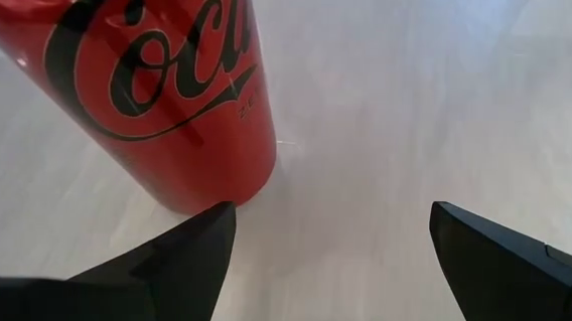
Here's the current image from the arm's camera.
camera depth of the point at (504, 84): 182 millimeters
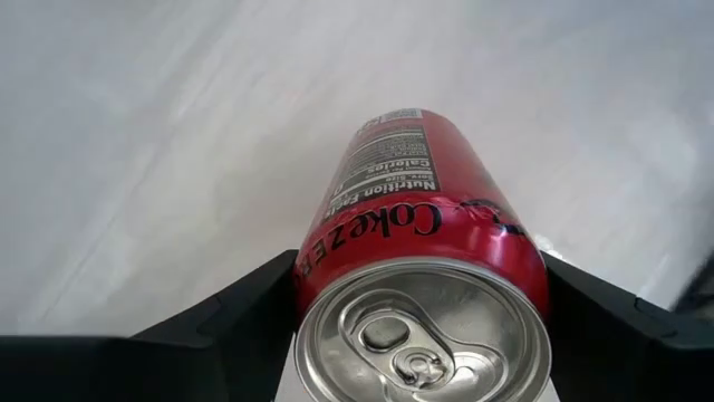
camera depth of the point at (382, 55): 228 millimeters
